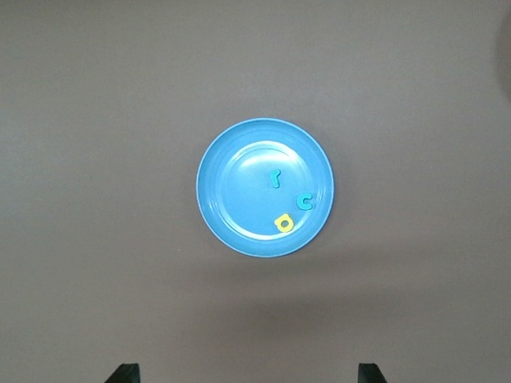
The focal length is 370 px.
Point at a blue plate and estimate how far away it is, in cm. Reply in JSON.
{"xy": [265, 181], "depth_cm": 54.3}
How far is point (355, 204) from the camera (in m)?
0.544
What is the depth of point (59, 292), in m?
0.599
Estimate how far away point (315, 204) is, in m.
0.538
